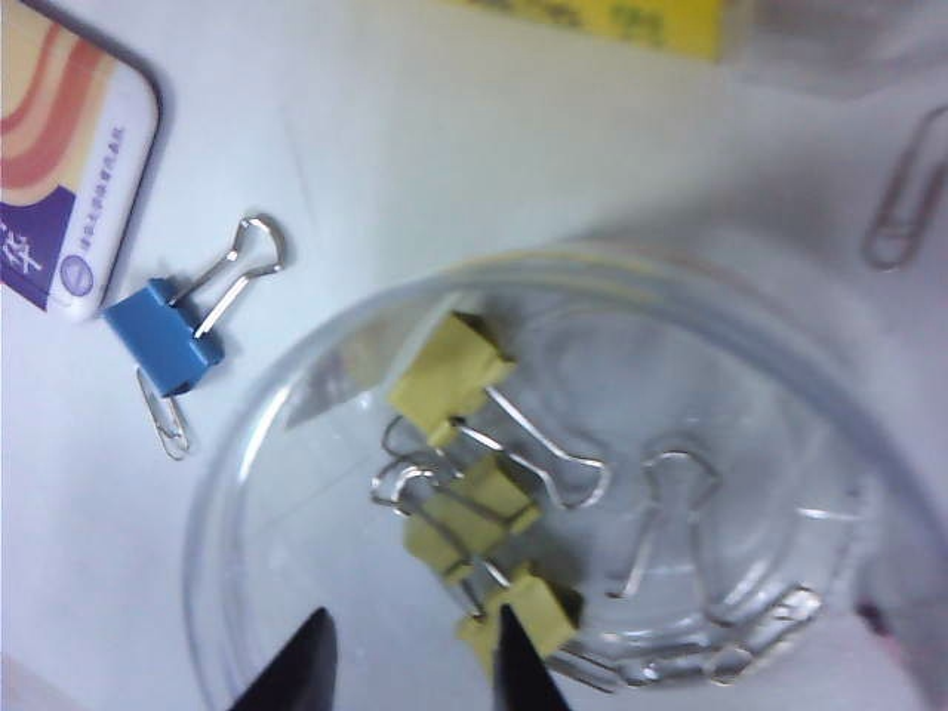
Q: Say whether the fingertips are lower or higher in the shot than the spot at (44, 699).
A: In the shot, the fingertips appear higher than the spot at (44, 699).
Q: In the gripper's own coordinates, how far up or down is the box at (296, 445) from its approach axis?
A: The gripper should go 1.0 in down.
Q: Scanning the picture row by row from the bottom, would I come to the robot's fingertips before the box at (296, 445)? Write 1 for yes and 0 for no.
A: 1.
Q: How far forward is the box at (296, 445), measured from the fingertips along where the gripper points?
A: I'd say 2.7 in.
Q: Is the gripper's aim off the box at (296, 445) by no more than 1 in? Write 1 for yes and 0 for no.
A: 0
